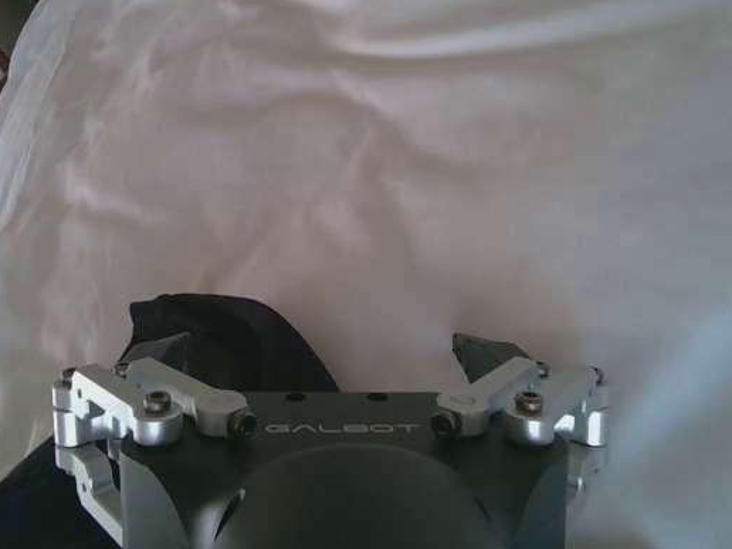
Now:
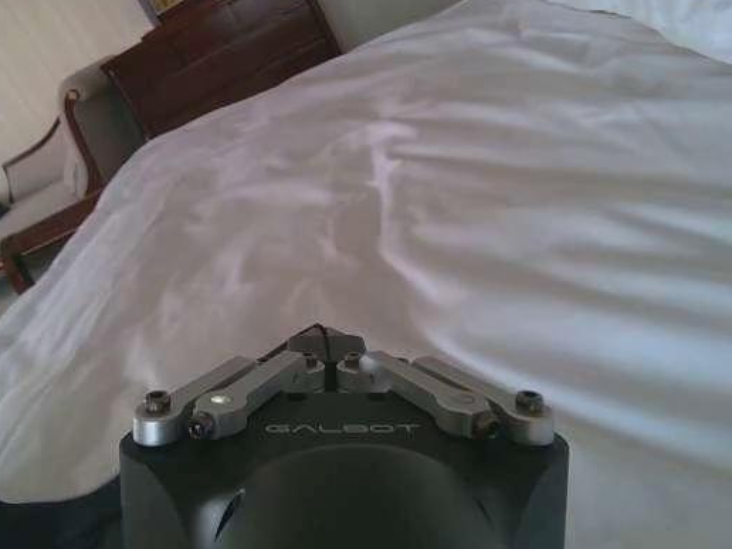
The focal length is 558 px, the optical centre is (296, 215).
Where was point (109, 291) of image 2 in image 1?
[33, 141]
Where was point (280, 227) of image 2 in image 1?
[180, 14]
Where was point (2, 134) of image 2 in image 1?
out of view
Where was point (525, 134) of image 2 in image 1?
out of view
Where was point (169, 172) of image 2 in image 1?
[65, 16]
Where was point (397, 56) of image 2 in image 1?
out of view
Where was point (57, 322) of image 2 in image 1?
out of view
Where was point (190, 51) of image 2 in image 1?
out of view
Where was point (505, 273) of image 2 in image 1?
out of view
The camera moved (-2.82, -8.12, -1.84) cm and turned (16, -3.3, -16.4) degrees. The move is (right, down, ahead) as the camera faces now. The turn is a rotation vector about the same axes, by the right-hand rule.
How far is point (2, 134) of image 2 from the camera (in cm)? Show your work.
In image 1: out of view, so can't triangulate
Depth ≈ 354.5 cm
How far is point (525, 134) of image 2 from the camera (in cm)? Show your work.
In image 1: out of view, so can't triangulate
Depth ≈ 55.9 cm
